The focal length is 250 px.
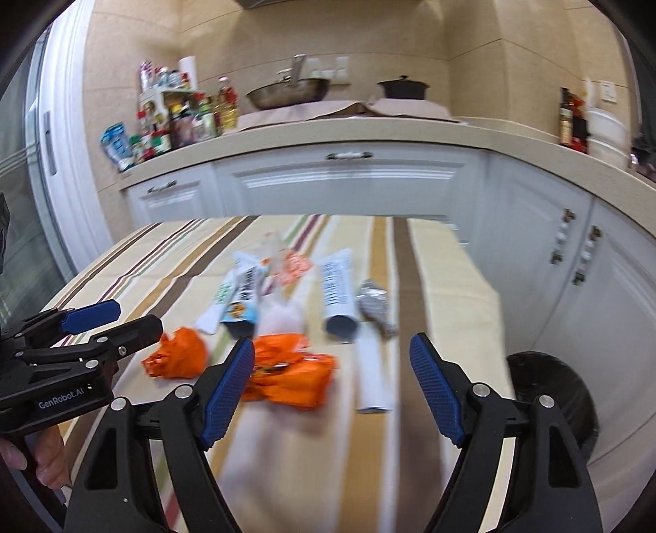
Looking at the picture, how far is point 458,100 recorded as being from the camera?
834 mm

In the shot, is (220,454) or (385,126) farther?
(385,126)

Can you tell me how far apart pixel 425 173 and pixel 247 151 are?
19.51 inches

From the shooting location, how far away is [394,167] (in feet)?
2.051

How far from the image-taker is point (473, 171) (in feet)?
1.998

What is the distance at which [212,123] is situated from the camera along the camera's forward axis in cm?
73.6

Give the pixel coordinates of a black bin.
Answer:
[563,380]

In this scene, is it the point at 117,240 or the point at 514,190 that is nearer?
the point at 514,190

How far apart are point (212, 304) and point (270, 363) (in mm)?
133

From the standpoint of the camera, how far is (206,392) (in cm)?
7.3

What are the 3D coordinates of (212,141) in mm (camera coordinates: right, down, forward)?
(-330, -373, 571)

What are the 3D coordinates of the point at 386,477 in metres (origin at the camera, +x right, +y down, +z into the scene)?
(0.033, 0.120, 0.112)

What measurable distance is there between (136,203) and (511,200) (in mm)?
1179

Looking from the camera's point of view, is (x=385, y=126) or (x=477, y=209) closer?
(x=385, y=126)

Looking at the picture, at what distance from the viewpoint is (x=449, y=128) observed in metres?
0.530

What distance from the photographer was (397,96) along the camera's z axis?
2.332 feet

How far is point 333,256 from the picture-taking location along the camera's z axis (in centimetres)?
29.4

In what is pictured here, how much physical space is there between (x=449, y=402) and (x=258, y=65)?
1360 mm
